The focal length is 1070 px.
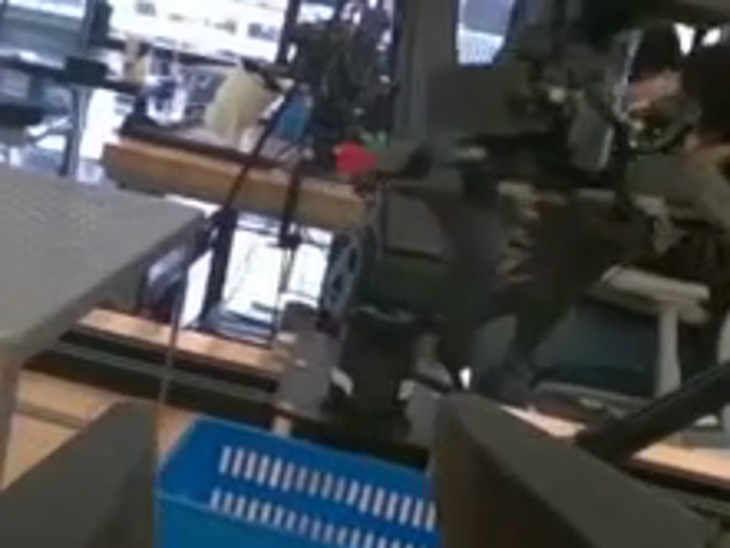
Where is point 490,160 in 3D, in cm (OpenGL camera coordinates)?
(6.0, 5.6, -53.9)

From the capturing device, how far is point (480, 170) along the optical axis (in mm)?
542

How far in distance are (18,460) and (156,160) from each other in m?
1.568

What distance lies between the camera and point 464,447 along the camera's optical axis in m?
0.099

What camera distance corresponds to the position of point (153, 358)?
2.598 ft

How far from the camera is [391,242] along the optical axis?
27.92 inches

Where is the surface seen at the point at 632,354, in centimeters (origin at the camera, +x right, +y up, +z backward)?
(59.7, -18.3, -254.9)

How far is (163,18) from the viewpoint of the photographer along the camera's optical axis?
4.028 meters

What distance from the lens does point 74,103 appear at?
159.91 inches

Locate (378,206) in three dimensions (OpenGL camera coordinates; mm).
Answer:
(6, 45, -713)

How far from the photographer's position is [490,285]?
0.558 m

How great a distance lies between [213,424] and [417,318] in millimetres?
207

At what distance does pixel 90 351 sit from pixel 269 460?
25.1 cm

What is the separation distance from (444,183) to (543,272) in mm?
65

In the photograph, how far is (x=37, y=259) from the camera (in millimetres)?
439

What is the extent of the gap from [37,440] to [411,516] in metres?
0.232

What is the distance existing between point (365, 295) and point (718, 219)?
279 millimetres

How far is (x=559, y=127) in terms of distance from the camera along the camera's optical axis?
20.23 inches
